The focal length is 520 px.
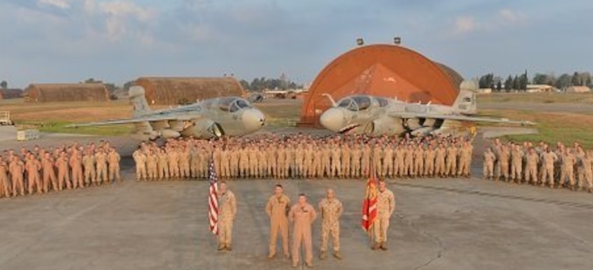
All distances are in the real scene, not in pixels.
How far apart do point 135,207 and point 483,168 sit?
11624 mm

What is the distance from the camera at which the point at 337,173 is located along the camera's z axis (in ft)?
55.3

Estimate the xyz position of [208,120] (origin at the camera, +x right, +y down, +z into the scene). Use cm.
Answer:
(-360, -61, 2134)

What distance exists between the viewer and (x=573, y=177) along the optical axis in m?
15.2

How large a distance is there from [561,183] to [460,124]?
9340 millimetres

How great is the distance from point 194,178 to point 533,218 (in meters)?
10.2

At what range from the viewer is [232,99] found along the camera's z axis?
69.0 ft

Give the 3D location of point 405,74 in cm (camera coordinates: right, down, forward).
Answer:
(615, -341, 2948)

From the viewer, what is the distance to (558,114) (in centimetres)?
4271

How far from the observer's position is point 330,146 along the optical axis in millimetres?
16601

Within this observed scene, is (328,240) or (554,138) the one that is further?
(554,138)

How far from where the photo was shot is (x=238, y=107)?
2050 centimetres

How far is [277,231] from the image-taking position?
9567mm

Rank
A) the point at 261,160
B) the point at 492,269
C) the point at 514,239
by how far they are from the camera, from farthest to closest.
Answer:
the point at 261,160
the point at 514,239
the point at 492,269

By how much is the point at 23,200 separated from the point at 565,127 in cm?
3401

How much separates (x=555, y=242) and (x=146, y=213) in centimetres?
909

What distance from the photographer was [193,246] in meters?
9.97

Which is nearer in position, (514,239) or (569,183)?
(514,239)

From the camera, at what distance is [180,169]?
16802 mm

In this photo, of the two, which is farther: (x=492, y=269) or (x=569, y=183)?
(x=569, y=183)

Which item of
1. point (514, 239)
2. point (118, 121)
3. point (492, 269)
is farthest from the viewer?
point (118, 121)

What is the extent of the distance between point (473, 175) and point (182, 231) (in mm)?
10858

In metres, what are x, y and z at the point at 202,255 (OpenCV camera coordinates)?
(-1.71, 2.19, 9.45)
